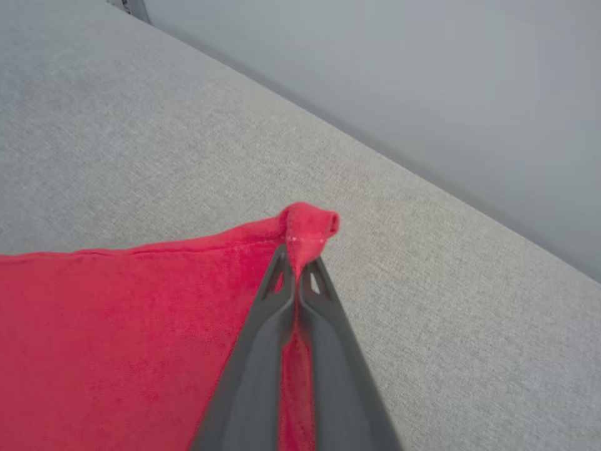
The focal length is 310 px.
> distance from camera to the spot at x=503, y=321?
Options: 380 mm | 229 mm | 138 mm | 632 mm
229 mm
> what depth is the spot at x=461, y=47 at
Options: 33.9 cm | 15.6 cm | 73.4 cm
33.9 cm
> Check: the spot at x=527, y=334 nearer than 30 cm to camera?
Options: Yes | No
Yes
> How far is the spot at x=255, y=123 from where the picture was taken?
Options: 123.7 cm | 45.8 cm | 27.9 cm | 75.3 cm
27.9 cm
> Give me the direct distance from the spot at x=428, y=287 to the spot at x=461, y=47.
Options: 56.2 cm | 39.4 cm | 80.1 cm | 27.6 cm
27.6 cm
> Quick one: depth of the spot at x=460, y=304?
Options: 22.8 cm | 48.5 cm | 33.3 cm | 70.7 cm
22.8 cm
